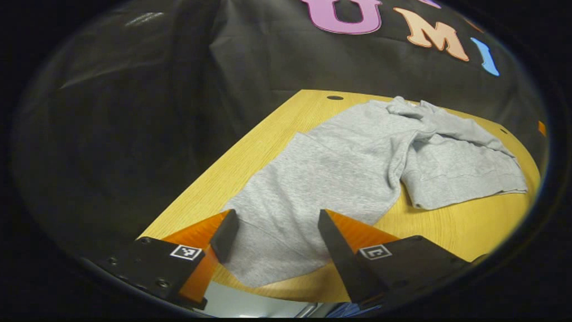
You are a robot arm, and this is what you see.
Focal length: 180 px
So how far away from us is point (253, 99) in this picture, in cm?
75.9 centimetres

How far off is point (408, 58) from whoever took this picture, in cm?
51.4 centimetres

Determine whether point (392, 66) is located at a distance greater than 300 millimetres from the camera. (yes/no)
Yes

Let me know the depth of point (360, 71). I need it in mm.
652 millimetres

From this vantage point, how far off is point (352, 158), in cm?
24.5 centimetres

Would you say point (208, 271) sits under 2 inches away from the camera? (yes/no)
No

